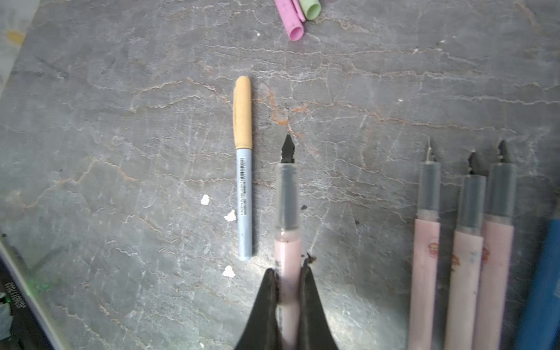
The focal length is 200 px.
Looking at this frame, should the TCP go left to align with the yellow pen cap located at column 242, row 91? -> yep
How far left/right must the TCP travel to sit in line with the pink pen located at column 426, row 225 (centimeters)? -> right 8.1 centimeters
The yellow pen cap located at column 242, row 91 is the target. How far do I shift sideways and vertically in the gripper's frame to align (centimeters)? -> left 3.7 centimeters, up 6.9 centimeters
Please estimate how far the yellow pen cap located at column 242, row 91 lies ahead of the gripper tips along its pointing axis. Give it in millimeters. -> 113 millimeters
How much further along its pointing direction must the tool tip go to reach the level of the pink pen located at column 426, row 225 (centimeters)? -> 2.7 centimeters
